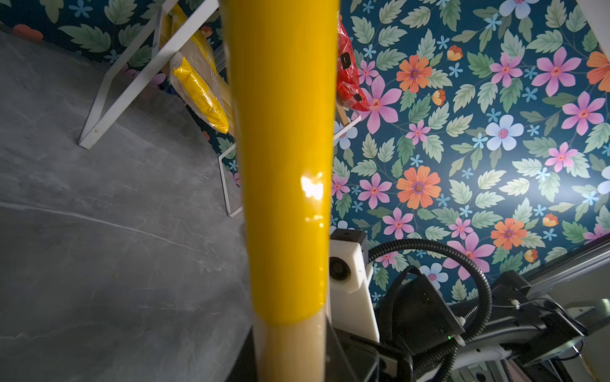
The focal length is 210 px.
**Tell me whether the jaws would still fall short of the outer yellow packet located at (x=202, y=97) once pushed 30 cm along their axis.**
no

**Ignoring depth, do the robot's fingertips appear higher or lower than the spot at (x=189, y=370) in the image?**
higher

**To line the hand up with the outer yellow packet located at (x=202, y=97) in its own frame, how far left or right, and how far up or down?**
10.3 cm to the left, then 7.0 cm up

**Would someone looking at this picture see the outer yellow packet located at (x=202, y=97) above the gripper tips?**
yes

